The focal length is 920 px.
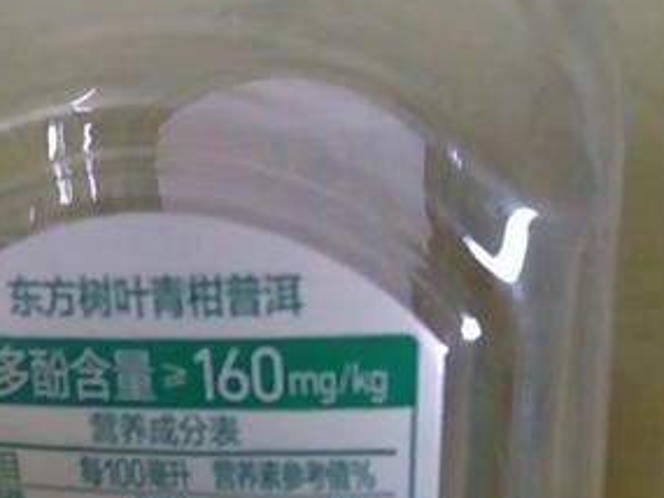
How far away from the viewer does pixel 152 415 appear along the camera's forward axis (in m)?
0.058

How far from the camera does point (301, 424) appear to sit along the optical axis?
0.058m

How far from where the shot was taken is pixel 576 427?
24.8cm

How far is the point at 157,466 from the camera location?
0.059 metres

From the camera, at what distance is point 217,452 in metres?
0.058
